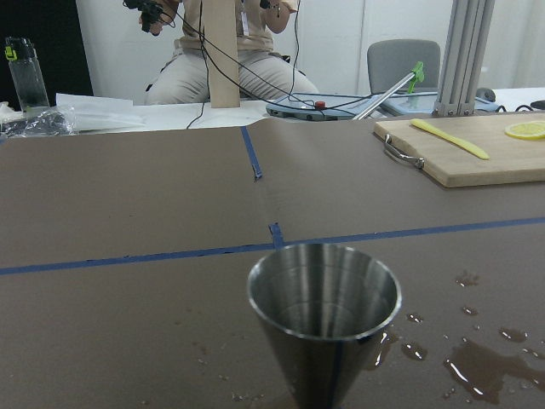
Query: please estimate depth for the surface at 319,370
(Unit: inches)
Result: 4.7 in
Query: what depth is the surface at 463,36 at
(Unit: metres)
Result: 0.673 m
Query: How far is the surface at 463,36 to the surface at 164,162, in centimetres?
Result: 54.2 cm
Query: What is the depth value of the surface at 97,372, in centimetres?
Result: 23.7 cm
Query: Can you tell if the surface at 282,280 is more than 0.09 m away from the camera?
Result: yes
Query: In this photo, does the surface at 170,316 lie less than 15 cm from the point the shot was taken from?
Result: no
